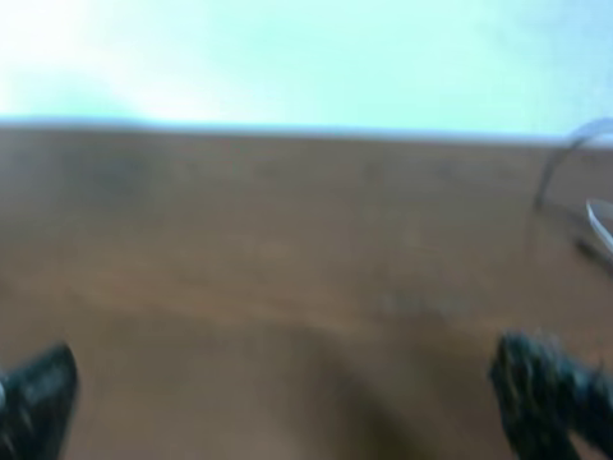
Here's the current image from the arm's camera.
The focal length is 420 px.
Need depth of point 351,441 from the camera. Use centimetres. 30 centimetres
What's the distance to point 351,79 from the camera position, in centimetres? 58 centimetres
Checking: how far is point 92,341 from my camera right now, in centimetres? 36 centimetres
How much distance separates the camera from point 479,151, in centimetres? 59 centimetres
what is distance between point 428,138 and point 92,341
Use centimetres. 50 centimetres
How far back from the lens is point 179,65, in centimetres? 59 centimetres
I want to know how far point 428,138 is from the camera. Use centimetres. 61 centimetres
Point 309,291 is how far from the camera, in centimetres? 40 centimetres
